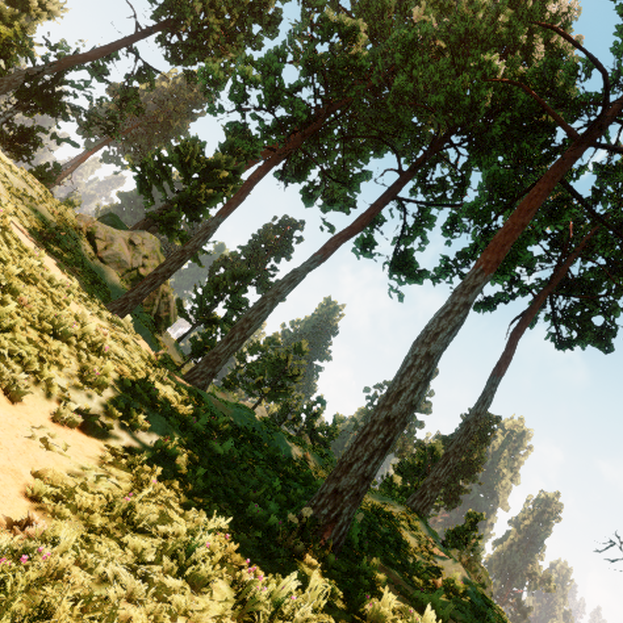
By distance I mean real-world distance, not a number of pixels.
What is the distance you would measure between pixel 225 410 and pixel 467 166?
719 inches

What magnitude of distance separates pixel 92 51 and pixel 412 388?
33.1 metres

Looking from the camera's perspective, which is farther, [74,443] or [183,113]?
[183,113]

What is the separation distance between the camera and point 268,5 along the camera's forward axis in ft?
110

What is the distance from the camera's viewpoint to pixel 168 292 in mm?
26668

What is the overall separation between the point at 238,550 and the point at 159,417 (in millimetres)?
4338

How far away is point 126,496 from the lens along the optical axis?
538cm

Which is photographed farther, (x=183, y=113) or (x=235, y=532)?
(x=183, y=113)

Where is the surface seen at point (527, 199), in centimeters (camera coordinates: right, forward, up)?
(653, 1212, 338)

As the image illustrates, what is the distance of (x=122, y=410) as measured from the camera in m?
8.79

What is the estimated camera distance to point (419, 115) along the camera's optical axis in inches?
843

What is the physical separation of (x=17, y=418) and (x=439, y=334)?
793 centimetres

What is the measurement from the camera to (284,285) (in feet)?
58.4

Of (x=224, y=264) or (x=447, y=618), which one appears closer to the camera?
(x=447, y=618)

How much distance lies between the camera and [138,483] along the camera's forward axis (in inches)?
255

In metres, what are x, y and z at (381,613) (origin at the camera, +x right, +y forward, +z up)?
(1.01, 5.80, -4.25)

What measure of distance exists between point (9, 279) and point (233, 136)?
2584cm

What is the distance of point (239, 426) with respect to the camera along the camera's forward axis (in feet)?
49.3

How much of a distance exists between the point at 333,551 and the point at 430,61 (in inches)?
994

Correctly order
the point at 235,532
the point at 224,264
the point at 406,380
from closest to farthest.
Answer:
1. the point at 235,532
2. the point at 406,380
3. the point at 224,264

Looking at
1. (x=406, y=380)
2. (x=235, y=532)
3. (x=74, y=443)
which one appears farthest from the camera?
(x=406, y=380)

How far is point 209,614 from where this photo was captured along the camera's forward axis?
4.22 metres

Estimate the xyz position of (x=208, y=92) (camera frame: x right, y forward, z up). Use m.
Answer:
(-8.07, 34.90, 17.54)
